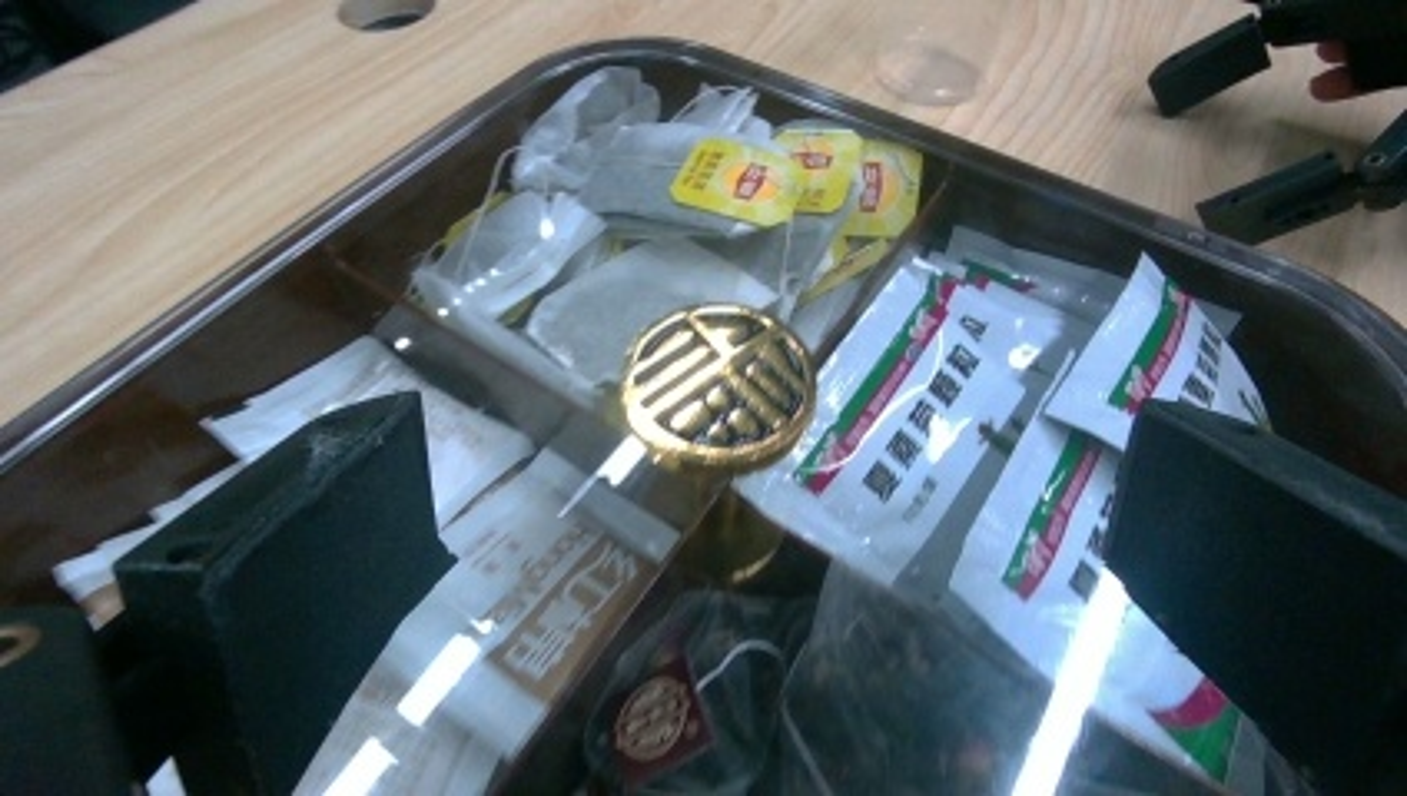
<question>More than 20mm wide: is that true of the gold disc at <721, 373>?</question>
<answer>yep</answer>
